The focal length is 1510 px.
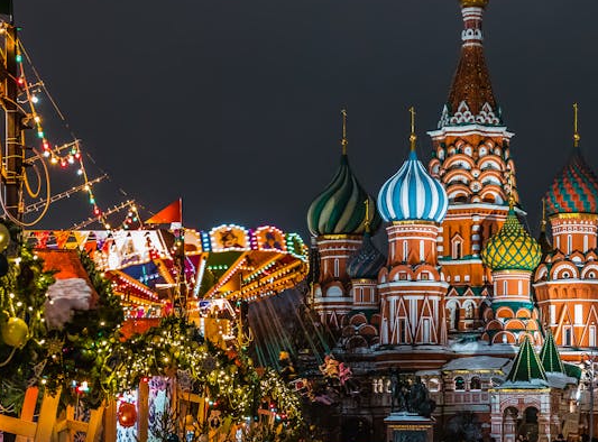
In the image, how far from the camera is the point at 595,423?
73502 millimetres

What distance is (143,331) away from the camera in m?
17.9

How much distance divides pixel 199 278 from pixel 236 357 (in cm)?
858

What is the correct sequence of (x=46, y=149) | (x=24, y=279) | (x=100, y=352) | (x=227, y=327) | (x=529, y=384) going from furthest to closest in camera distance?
(x=529, y=384) → (x=227, y=327) → (x=46, y=149) → (x=100, y=352) → (x=24, y=279)

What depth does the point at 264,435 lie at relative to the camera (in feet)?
44.5

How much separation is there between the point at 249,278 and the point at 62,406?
2454 cm

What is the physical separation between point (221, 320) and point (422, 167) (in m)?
42.9

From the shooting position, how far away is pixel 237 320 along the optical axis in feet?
116

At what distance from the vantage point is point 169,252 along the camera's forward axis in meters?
24.9

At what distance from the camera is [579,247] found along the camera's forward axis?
252 ft

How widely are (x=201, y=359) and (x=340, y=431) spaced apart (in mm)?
56403

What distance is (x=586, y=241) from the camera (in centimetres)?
7704

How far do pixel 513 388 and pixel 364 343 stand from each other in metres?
13.7

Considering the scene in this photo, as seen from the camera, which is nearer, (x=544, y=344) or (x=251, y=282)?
(x=251, y=282)

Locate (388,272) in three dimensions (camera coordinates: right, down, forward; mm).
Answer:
(4394, 2500, 73752)

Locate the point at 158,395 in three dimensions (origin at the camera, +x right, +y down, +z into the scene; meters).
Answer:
(-1.63, 2.03, 17.63)

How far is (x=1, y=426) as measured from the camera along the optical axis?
9344 mm

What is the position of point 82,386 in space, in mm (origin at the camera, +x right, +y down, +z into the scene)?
(-1552, 1187, 10868)

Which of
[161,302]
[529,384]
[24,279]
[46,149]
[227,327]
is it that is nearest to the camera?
[24,279]

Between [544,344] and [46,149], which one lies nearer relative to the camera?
[46,149]

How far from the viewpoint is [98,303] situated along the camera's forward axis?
10.2 meters

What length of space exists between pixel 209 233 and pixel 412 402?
15.7m

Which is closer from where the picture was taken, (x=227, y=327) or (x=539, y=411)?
(x=227, y=327)
